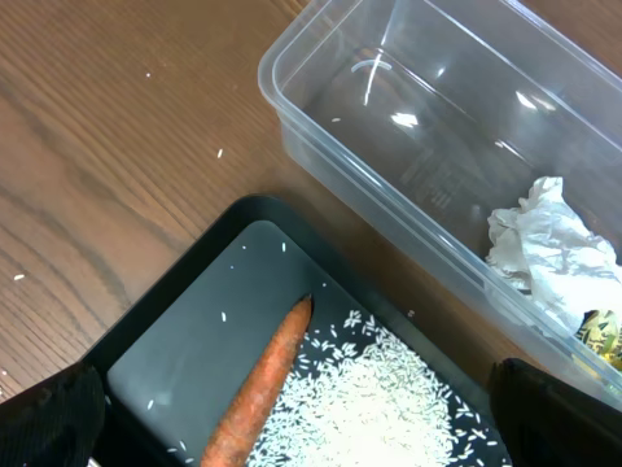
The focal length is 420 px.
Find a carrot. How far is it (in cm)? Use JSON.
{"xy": [240, 427], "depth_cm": 26.3}
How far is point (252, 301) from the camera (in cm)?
29.5
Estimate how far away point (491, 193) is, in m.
0.313
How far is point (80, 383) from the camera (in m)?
0.087
